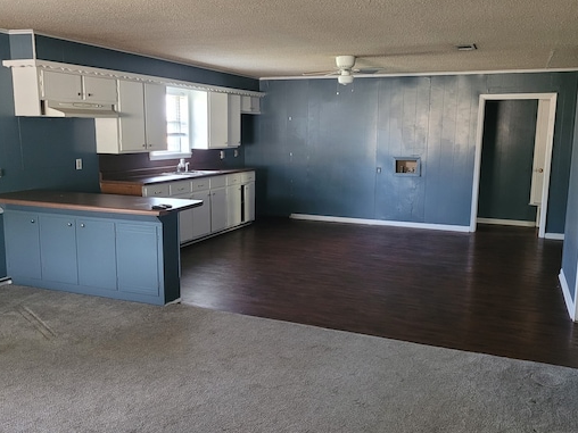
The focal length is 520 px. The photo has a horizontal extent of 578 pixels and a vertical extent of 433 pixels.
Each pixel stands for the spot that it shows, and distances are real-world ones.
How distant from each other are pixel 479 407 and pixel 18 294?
153 inches

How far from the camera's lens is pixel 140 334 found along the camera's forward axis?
3.77 meters

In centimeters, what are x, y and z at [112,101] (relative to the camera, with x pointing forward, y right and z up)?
(553, -189, 123)

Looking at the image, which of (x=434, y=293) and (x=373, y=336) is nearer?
(x=373, y=336)

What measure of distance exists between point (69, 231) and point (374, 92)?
5124 millimetres

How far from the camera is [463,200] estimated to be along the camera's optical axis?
777 cm

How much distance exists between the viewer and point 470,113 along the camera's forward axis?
756 centimetres

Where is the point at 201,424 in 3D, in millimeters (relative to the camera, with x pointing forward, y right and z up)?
(2660, -445, -1063)

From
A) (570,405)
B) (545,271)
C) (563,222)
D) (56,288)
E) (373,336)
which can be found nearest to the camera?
(570,405)

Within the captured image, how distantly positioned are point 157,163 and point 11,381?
4.16m

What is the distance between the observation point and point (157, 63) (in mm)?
6283

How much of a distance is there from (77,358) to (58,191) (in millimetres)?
2323

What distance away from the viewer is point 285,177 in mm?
8784

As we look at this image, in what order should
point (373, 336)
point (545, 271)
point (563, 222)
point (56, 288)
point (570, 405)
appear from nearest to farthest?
point (570, 405) < point (373, 336) < point (56, 288) < point (545, 271) < point (563, 222)

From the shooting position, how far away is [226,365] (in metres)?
3.30

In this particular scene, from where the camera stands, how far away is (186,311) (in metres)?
4.23

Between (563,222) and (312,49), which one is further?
(563,222)

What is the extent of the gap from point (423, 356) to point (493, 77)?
5292 millimetres

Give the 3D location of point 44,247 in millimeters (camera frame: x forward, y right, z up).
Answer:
(4712, -2216, -278)

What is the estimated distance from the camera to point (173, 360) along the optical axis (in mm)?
3363

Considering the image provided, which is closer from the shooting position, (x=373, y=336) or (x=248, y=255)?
(x=373, y=336)

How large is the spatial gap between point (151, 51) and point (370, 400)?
4.53 metres

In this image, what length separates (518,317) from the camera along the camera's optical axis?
4194 mm
